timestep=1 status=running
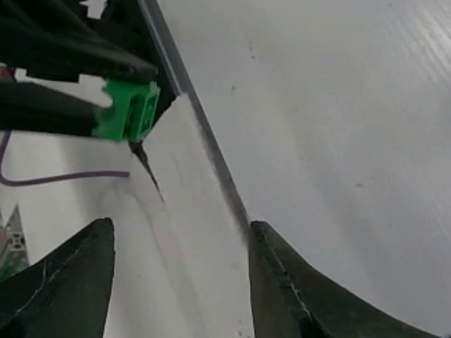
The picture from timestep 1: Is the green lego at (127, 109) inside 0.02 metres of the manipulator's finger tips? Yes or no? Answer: no
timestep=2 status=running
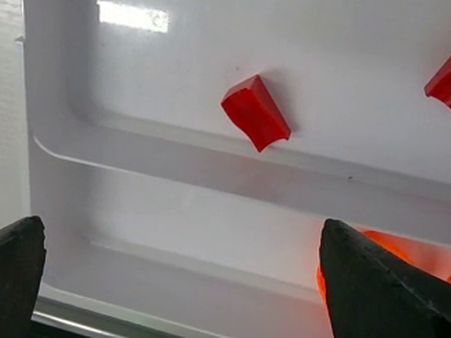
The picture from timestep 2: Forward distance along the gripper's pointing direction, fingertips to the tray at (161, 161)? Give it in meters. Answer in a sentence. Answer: Along where the gripper points, the separation between its tips and the tray at (161, 161) is 0.081 metres.
